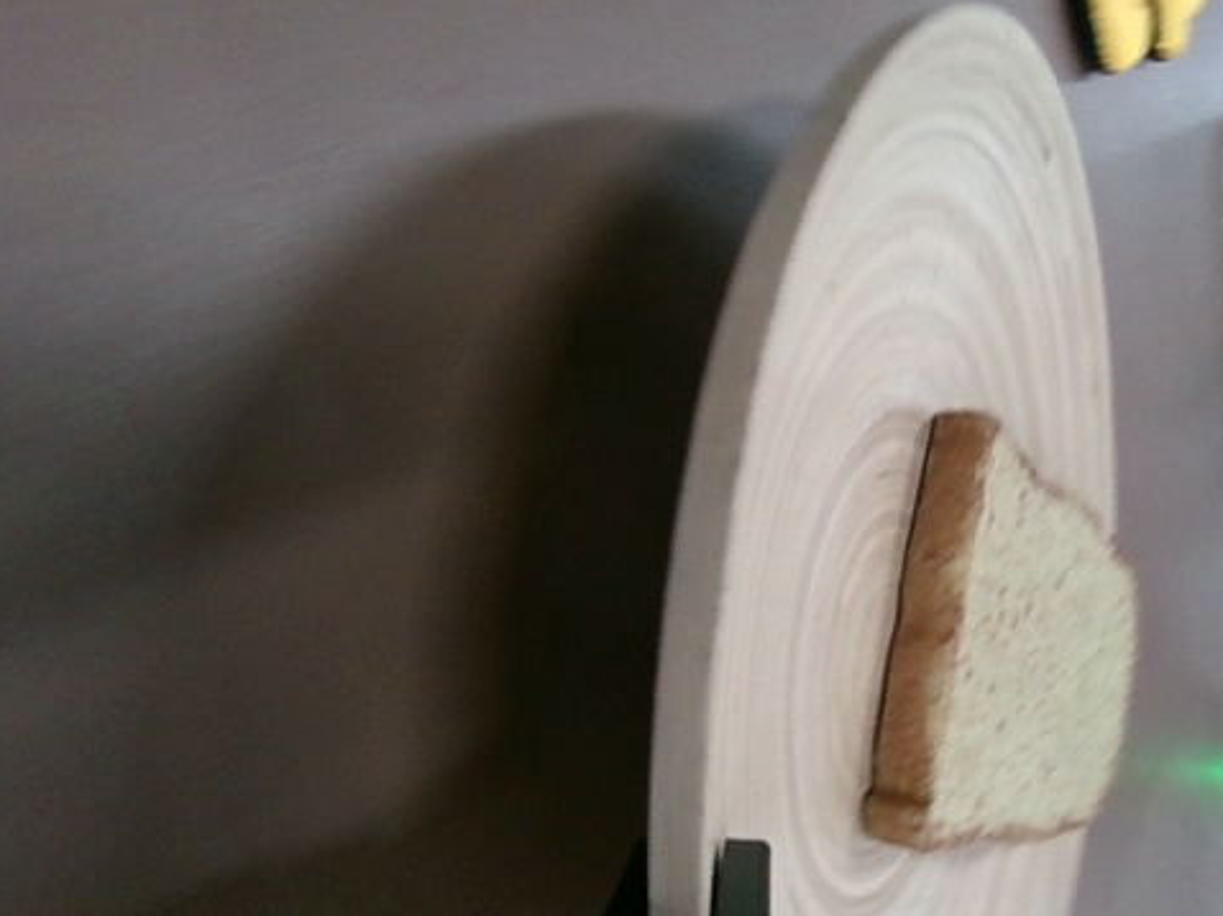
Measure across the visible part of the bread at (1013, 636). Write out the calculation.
True size ≈ 9.8 cm
Opposite edges: (980, 840), (1040, 479)
Apparent size = sqrt((1040 - 980)^2 + (840 - 479)^2) = 366 px
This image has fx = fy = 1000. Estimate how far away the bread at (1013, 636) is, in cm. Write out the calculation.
Distance from the camera = focal length * true size / apparent size = 1000 * 9.8 / 366 = 26.8 cm
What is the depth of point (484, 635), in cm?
18.3
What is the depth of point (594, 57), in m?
0.203
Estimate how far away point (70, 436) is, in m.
0.126
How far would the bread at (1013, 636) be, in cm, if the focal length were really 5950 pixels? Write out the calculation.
Distance from the camera = focal length * true size / apparent size = 5950 * 9.8 / 366 = 159.3 cm
